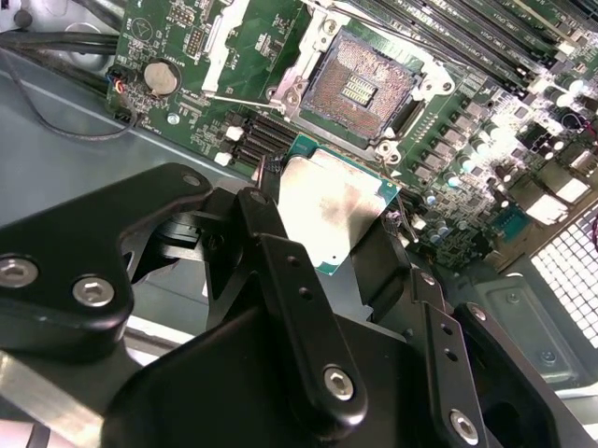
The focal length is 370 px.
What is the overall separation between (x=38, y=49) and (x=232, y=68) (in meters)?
0.13

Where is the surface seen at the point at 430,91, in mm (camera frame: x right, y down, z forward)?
(82, -80, 229)

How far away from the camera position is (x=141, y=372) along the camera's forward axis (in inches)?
2.42

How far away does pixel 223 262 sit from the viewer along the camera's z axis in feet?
0.36

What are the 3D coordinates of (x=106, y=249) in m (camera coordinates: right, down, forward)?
(-0.037, 0.006, 0.072)

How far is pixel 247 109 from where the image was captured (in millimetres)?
242

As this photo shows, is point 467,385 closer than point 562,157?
Yes

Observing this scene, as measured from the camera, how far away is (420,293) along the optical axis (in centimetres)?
11.6

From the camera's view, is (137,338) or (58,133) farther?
(58,133)

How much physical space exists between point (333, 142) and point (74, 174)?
0.16 m

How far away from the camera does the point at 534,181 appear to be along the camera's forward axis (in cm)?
25.5

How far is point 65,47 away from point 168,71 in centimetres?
6.9

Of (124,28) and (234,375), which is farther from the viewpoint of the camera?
(124,28)

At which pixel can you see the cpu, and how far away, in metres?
(329, 207), 0.147 metres

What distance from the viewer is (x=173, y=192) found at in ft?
0.32

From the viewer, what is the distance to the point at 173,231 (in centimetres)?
10.5

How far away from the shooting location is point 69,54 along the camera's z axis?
0.783ft

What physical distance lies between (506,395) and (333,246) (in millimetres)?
81

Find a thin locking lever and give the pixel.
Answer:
(246, 101)
